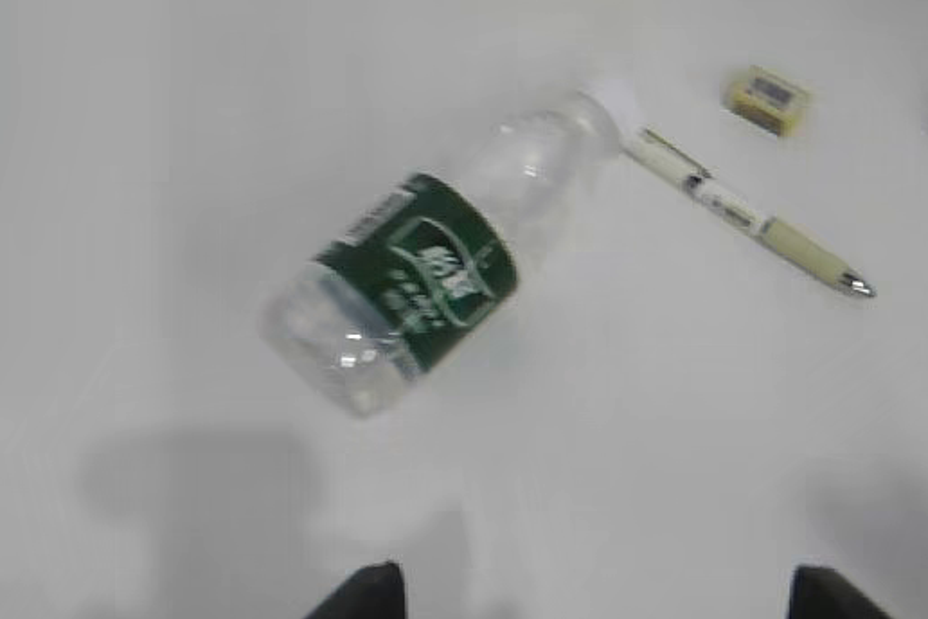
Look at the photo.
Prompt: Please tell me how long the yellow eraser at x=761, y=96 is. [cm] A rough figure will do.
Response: It's 3cm long.

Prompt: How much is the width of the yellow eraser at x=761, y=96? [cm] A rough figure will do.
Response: 2cm wide.

